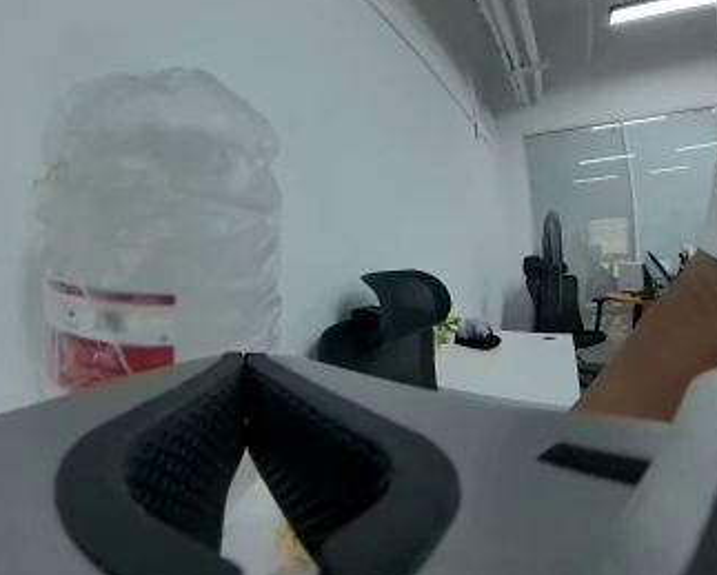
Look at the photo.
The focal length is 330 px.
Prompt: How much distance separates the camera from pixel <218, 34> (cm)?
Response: About 47.5 centimetres.

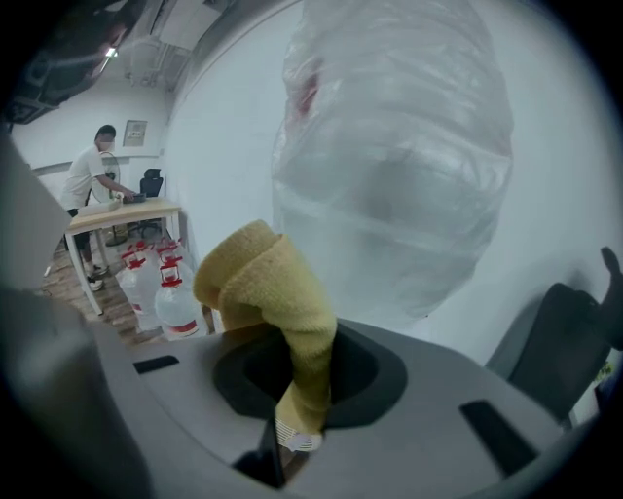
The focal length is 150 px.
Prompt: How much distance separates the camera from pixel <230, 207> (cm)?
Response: About 59.8 centimetres.

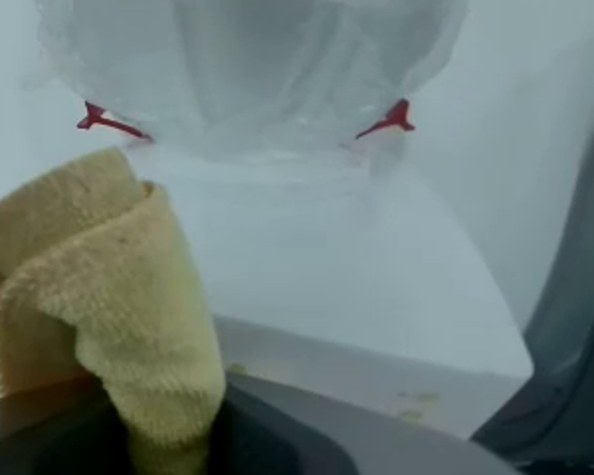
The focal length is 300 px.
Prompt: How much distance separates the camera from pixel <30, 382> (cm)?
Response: About 6.1 centimetres.

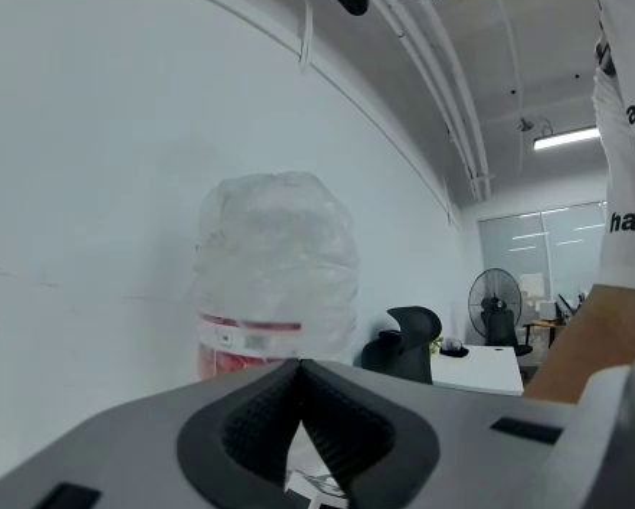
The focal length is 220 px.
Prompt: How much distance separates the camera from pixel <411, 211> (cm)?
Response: About 136.2 centimetres.

